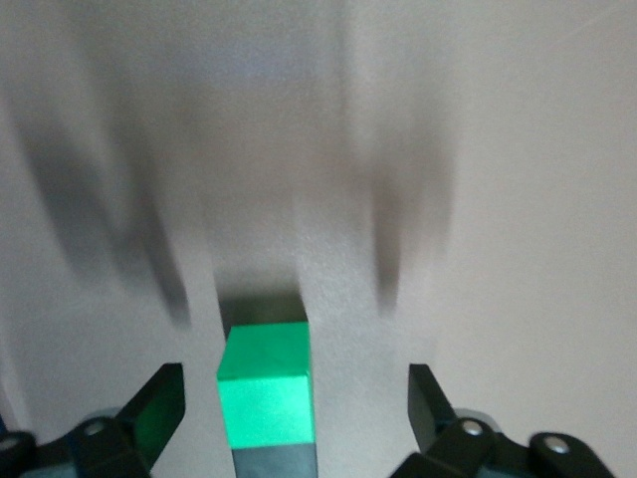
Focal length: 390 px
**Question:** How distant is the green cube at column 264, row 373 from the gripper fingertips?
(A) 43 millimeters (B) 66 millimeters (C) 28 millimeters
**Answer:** A

